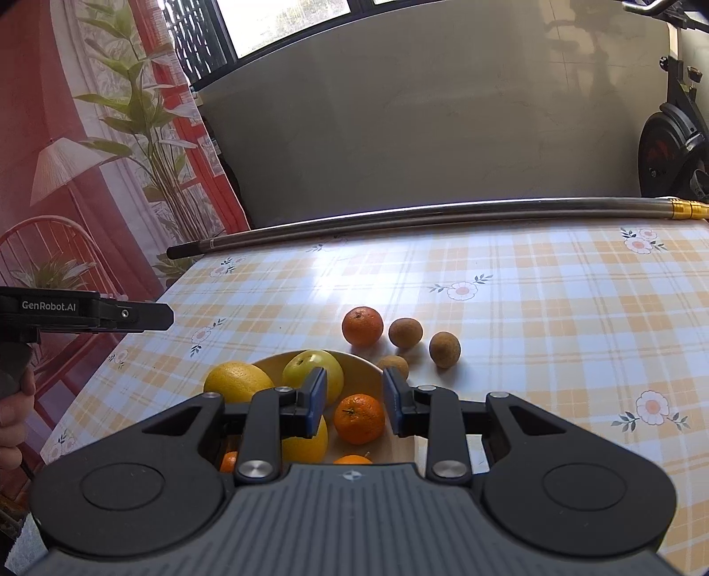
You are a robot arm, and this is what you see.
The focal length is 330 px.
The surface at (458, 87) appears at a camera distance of 43 inches.
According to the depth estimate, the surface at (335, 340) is 13 inches from the camera.
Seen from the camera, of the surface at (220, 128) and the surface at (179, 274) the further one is the surface at (220, 128).
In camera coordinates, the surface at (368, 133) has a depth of 52 inches.
